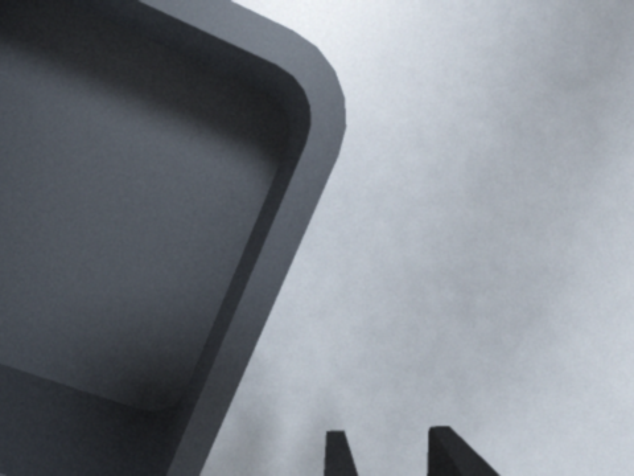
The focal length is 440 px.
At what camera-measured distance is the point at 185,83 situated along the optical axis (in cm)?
13.3

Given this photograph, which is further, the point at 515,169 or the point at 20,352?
the point at 515,169

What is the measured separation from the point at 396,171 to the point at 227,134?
0.058 metres

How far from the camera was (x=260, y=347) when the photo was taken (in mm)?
156

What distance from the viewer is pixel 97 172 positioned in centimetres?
13.3

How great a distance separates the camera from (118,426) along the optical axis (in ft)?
0.449

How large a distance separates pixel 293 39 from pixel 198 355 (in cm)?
10.5

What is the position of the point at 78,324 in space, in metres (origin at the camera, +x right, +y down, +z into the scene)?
(-0.079, 0.029, 0.141)

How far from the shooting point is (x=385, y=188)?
0.504ft

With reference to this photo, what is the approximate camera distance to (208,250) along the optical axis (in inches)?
5.66

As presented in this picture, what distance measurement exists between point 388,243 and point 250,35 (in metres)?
0.087

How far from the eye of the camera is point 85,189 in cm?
13.4

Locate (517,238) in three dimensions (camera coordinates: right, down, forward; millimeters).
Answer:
(70, 0, 165)

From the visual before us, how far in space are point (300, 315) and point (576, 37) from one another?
130mm

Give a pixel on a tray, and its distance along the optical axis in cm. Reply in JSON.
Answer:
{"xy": [71, 226], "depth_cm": 13.5}

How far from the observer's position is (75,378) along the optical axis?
14.4cm

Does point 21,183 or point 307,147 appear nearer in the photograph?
point 307,147

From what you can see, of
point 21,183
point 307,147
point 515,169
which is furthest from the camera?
point 515,169
